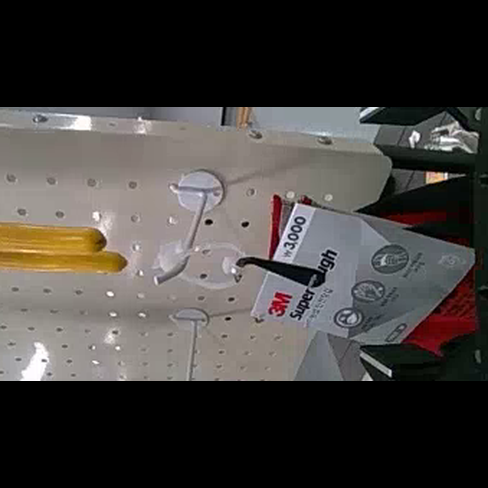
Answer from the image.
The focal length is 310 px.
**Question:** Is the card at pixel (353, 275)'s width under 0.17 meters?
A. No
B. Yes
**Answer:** B

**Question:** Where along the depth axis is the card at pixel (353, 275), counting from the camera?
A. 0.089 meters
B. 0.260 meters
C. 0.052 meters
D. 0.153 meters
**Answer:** D

